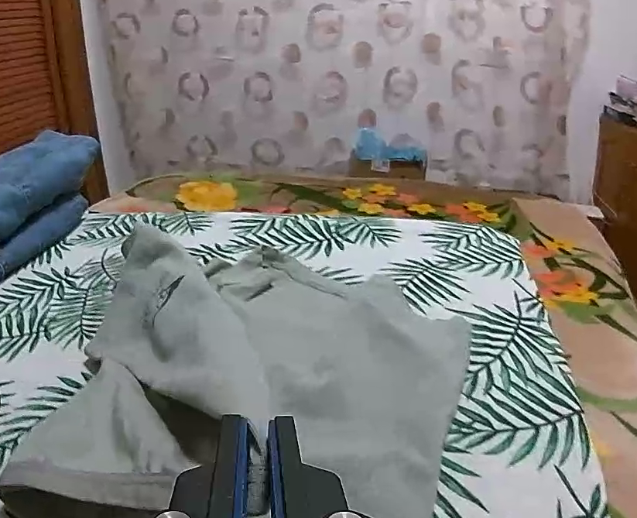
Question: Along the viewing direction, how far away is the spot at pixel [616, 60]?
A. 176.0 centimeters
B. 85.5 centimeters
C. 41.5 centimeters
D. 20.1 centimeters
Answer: A. 176.0 centimeters

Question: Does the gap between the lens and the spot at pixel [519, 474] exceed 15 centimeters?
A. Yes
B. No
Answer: A. Yes

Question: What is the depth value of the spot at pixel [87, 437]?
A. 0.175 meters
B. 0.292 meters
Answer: A. 0.175 meters

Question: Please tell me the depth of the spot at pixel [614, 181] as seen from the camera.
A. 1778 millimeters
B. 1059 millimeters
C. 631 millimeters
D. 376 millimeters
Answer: A. 1778 millimeters

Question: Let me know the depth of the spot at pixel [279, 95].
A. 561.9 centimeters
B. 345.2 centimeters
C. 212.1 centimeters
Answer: C. 212.1 centimeters

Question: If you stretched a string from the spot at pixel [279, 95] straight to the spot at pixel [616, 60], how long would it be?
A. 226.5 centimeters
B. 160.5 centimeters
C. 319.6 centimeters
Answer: B. 160.5 centimeters

